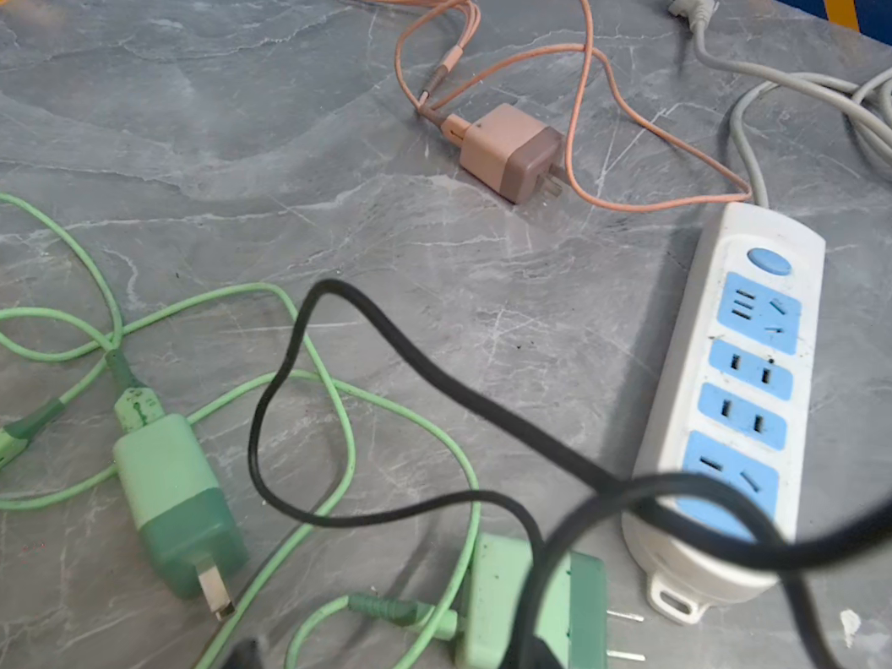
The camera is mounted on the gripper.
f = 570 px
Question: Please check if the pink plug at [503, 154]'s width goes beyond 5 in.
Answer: No.

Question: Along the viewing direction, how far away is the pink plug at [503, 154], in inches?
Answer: 12.2 in.

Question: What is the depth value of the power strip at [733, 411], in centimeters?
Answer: 22.7 cm.

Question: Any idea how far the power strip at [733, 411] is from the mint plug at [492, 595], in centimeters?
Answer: 12.3 cm.

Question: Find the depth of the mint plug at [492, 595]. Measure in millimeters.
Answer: 186 mm.

